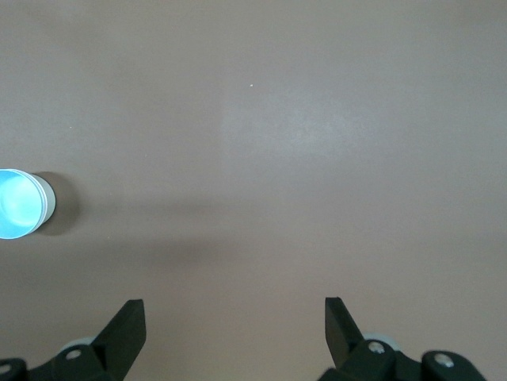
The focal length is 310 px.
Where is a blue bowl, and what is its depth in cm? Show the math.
Position in the image: (11, 203)
Edges: (28, 173), (28, 234)
Apparent span = 234 − 173 = 61 px
Physical span ≈ 10.3 cm
Distance from the camera = focal length × physical span / apparent span = 310 × 10.3 / 61 = 52.3 cm
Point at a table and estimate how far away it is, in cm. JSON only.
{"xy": [234, 309], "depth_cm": 60.4}
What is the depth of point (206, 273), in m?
0.596
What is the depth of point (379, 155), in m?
0.578
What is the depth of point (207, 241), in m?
0.589
